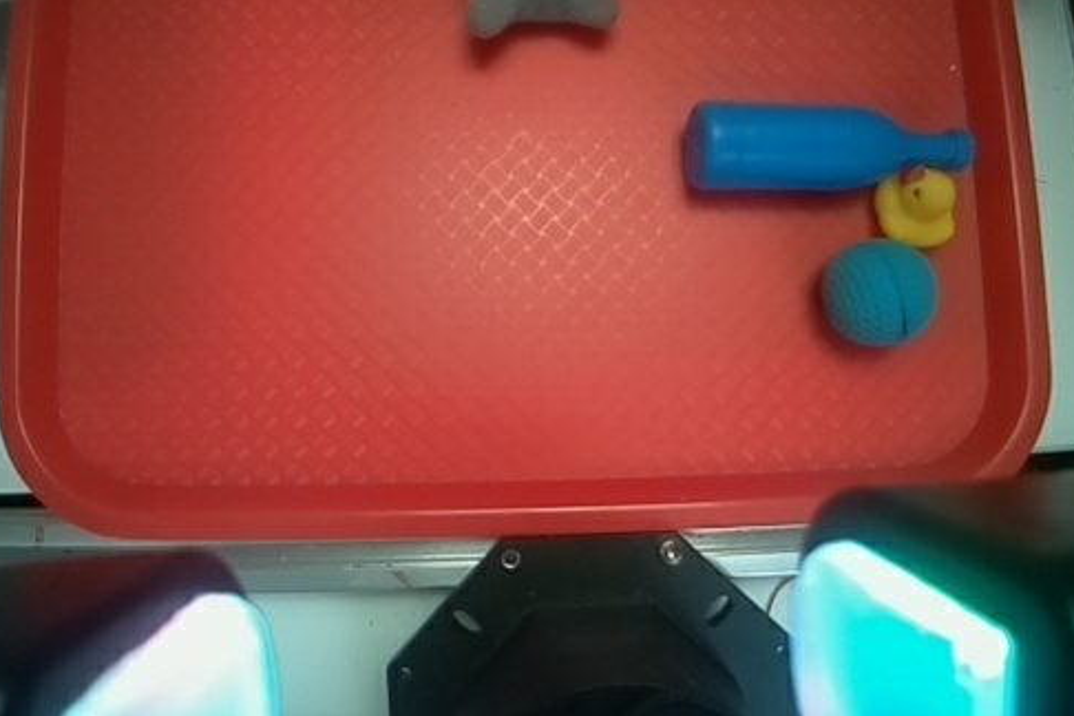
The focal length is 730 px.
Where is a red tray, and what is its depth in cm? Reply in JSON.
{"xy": [398, 283], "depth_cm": 29.3}
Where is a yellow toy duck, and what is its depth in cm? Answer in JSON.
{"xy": [920, 208], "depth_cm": 27.6}
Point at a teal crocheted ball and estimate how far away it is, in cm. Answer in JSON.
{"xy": [876, 288], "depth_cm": 25.8}
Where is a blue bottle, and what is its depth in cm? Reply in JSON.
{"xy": [805, 146], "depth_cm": 27.1}
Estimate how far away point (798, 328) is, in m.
0.296
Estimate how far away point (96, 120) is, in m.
0.293
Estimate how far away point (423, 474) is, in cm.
28.9
